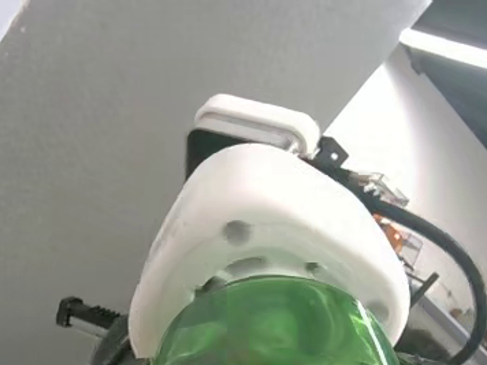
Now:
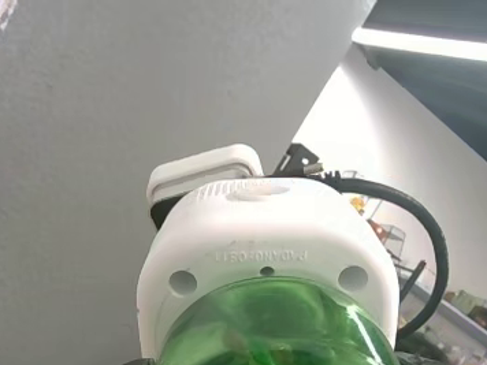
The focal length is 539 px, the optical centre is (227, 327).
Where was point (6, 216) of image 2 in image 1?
[41, 151]
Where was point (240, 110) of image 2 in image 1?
[287, 81]
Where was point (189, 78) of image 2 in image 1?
[242, 40]
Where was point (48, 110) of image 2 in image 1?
[99, 50]
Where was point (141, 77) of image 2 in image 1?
[196, 31]
